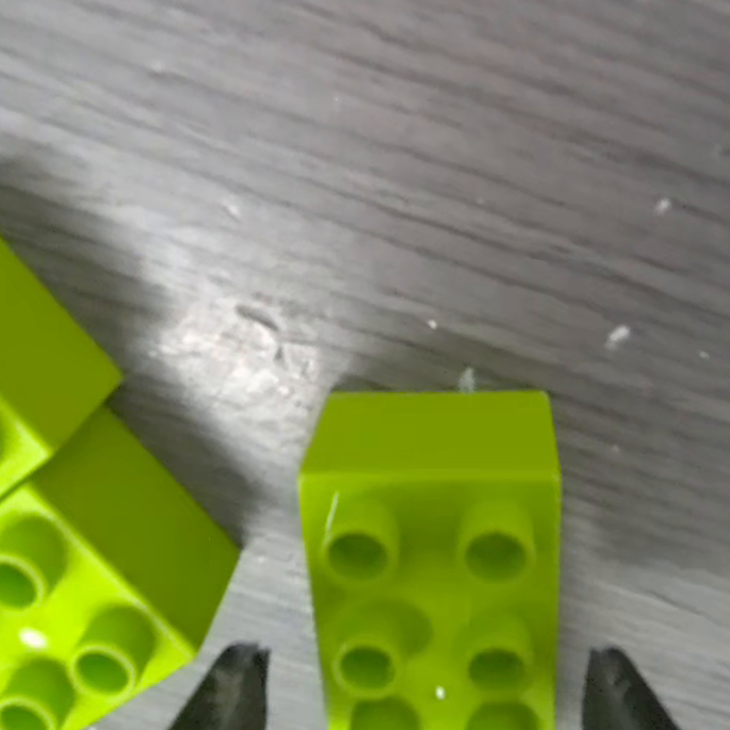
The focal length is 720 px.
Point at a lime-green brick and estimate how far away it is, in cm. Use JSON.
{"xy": [430, 479], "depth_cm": 8.3}
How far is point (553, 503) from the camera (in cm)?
8.4
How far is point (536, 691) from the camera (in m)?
0.092
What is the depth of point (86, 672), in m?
0.094
